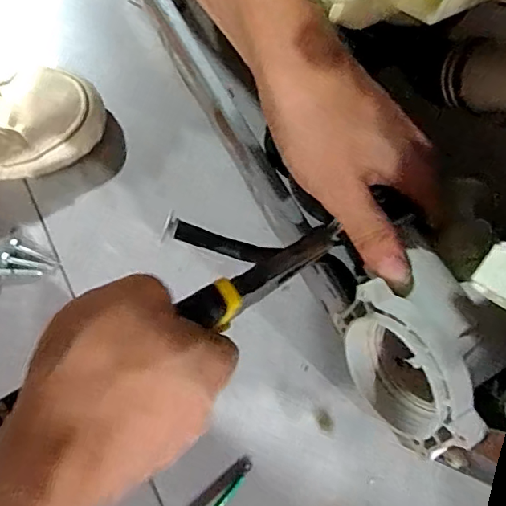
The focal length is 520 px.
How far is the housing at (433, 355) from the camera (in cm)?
25.0
